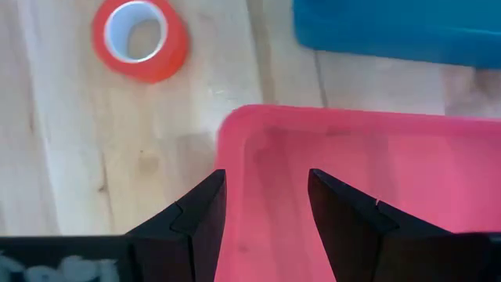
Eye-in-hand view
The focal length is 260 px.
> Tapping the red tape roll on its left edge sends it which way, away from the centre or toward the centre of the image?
Toward the centre
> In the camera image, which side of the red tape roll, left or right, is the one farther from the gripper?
Left
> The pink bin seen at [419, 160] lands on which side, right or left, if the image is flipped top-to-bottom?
Right
